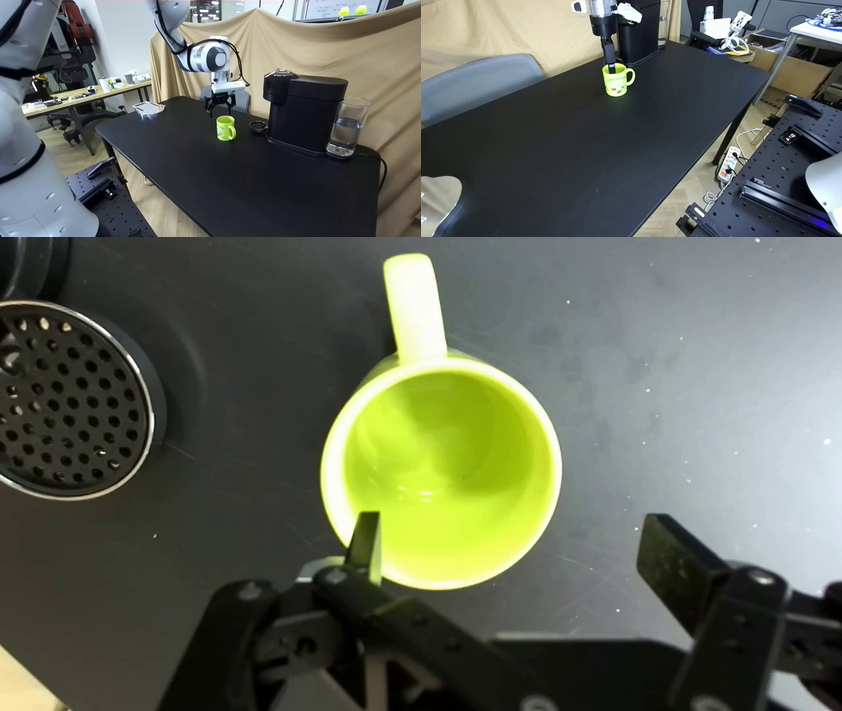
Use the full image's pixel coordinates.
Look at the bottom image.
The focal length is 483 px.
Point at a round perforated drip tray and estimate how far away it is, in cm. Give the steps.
Location: (73, 401)
Edge pixels: (81, 315), (81, 498)
Size in pixels = 498 − 315 = 183 px
Physical size ≈ 8.7 cm
Distance = focal length × physical size ÷ size in pixels = 483 × 8.7 ÷ 183 = 23.0 cm
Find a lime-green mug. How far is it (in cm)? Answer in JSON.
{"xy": [437, 454], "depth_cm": 25.6}
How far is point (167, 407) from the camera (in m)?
0.255
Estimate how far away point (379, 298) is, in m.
0.241
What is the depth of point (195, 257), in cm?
23.3
